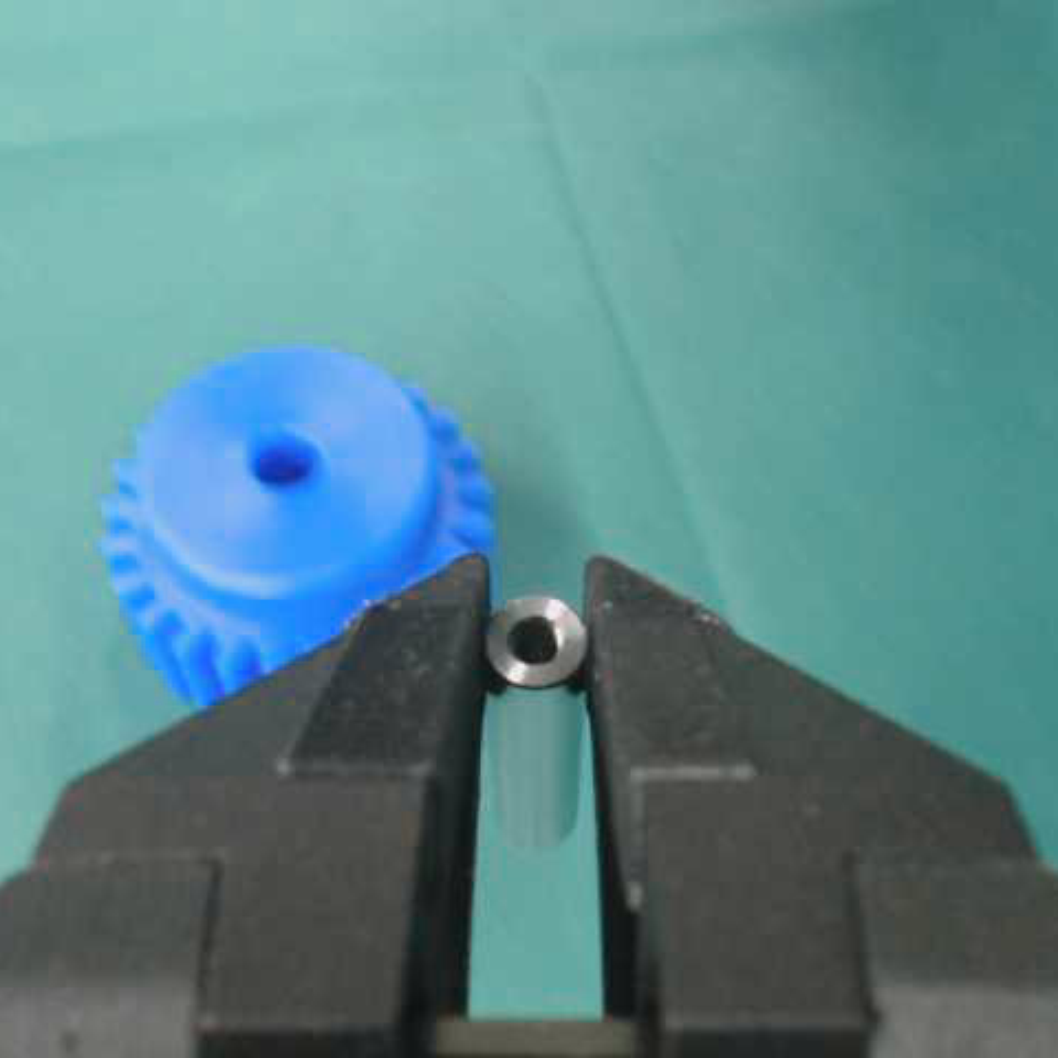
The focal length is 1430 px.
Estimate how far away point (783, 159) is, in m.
0.39
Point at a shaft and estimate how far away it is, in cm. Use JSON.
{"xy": [538, 644], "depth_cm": 14.5}
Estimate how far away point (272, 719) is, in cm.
10.2
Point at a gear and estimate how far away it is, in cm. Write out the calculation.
Pixel: (289, 554)
Opposite edges: (115, 590), (440, 408)
Span in pixels = sqrt((440 - 115)^2 + (590 - 408)^2) = 372 px
Real span ≈ 7.6 cm
Distance from the camera = focal length * real span / span in pixels = 1430 * 7.6 / 372 = 29.2 cm
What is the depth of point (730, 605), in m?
0.31
